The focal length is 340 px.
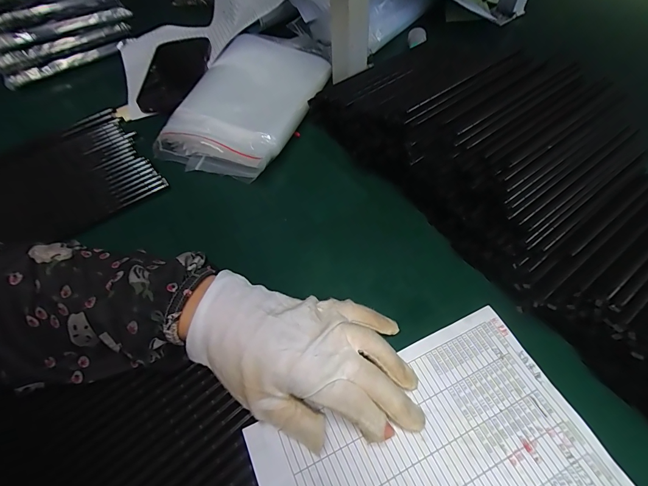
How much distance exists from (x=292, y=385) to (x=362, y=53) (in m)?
0.367

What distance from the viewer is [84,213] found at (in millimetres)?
373

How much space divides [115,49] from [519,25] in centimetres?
62.3

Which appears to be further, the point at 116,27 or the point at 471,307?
the point at 116,27

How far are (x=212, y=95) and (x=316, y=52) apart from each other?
161mm

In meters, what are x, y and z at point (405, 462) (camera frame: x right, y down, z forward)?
(0.052, 0.141, 0.221)

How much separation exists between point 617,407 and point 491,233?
0.474 feet

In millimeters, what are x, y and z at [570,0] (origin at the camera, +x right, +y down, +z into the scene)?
(417, -410, 580)

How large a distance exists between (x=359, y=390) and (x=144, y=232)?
0.261 metres

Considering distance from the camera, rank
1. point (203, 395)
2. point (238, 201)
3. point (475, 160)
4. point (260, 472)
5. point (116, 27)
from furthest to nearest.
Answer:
point (116, 27)
point (238, 201)
point (475, 160)
point (203, 395)
point (260, 472)

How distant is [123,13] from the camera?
1.638ft

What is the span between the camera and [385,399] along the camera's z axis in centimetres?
22.1

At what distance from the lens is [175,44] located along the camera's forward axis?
51.7cm

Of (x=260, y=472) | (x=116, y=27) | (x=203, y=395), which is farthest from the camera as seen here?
(x=116, y=27)

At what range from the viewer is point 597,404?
241mm

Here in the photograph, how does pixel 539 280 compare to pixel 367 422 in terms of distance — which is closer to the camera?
pixel 367 422

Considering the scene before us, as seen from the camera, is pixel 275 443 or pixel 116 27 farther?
pixel 116 27

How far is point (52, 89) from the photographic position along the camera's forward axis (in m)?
0.502

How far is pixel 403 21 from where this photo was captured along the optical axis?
1.683 feet

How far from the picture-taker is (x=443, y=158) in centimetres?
28.3

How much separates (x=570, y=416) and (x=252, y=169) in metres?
0.331

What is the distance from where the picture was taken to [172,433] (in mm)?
229

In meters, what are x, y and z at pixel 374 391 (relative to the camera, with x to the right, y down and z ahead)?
(0.033, 0.095, 0.219)
